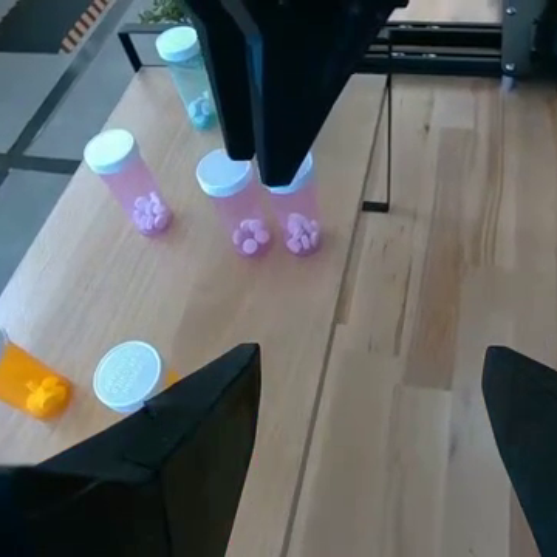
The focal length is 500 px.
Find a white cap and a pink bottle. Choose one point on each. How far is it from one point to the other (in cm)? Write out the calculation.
White cap: at (127, 370), depth ~ 18.8 cm
Pink bottle: at (113, 160), depth ~ 25.6 cm
Offset in the image plane ~ 10.2 cm
Depth offset = 25.6 - 18.8 = 6.8 cm
Total distance = sqrt(offset in the image plane**2 + depth offset**2) = sqrt(10.2**2 + 6.8**2) = 12.3 cm
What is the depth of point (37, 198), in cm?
178.4
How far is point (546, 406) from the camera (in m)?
0.081
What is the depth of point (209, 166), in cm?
24.3
